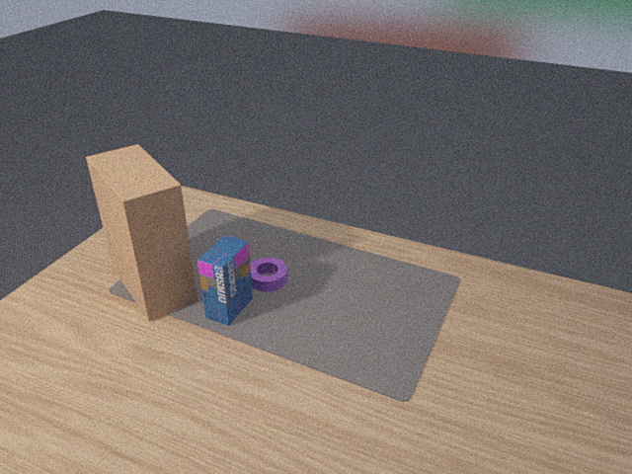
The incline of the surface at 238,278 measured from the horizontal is 90°.
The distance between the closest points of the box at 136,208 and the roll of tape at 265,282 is 7.8 centimeters.
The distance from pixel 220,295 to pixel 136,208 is 15.1 centimeters.
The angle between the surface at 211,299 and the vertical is 0°.
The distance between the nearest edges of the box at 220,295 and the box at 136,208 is 2.9 centimeters.
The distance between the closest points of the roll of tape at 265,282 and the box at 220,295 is 1.9 centimeters.
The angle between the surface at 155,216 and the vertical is 0°.
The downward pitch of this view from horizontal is 34°.
